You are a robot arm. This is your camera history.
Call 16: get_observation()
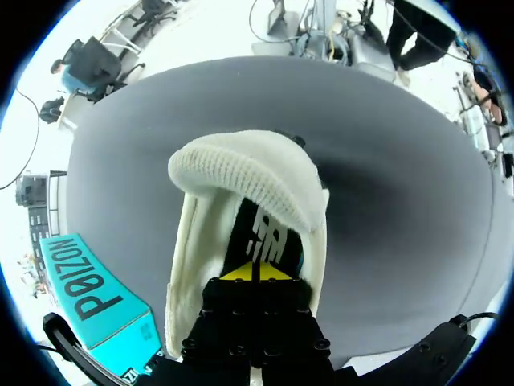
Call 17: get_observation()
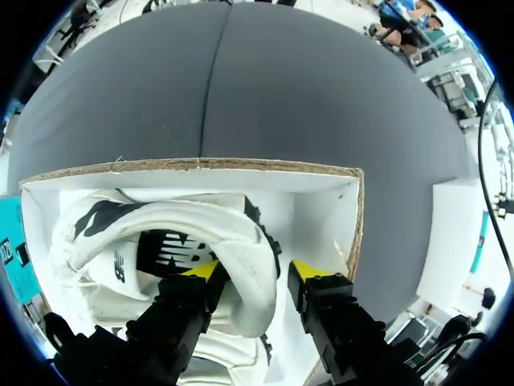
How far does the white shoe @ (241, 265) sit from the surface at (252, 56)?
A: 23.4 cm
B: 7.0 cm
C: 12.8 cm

A

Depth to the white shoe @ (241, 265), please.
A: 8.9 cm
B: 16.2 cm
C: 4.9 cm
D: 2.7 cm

A

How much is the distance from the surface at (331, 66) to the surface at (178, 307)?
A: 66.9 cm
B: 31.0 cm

B

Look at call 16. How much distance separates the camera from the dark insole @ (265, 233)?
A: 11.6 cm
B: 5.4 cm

A

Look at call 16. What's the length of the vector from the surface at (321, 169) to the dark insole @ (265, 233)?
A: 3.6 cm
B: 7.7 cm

B

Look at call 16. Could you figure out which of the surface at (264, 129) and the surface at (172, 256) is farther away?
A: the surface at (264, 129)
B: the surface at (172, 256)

B

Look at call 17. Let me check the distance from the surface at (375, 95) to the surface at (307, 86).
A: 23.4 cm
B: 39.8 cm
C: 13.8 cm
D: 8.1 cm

C

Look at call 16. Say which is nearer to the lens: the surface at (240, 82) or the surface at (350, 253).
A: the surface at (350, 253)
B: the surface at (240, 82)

A

